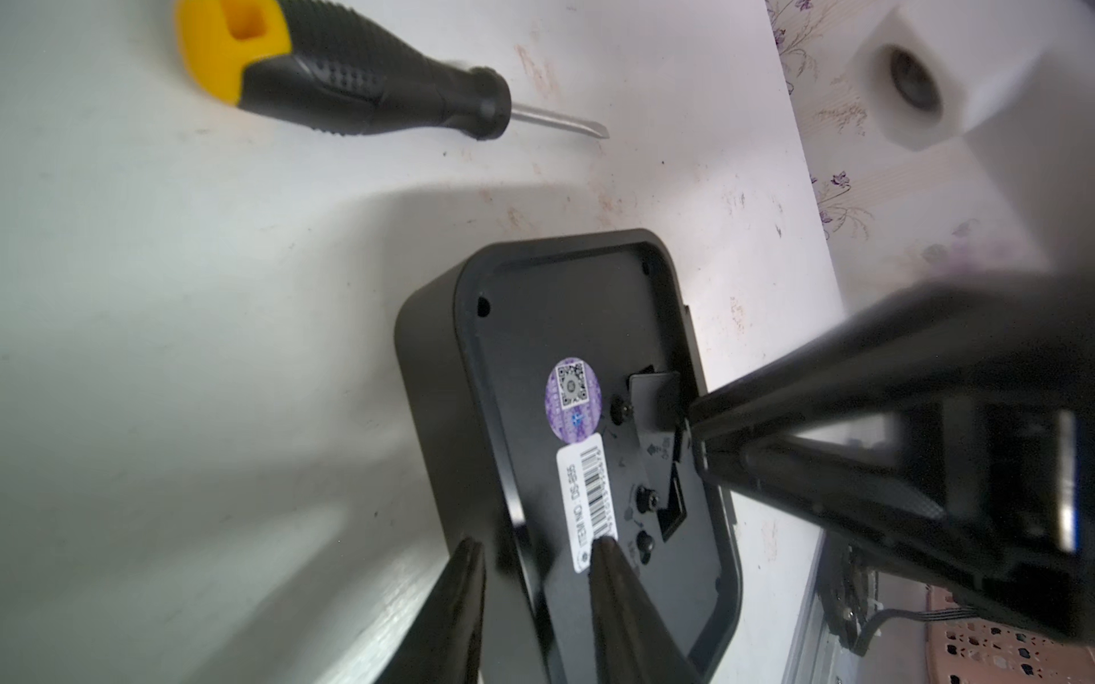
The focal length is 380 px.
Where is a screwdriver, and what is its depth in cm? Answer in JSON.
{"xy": [294, 60], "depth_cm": 8.2}
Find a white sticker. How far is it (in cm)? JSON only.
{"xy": [579, 459], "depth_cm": 10.6}
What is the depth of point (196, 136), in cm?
8.9
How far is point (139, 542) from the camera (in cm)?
7.6
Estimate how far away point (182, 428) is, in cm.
8.2
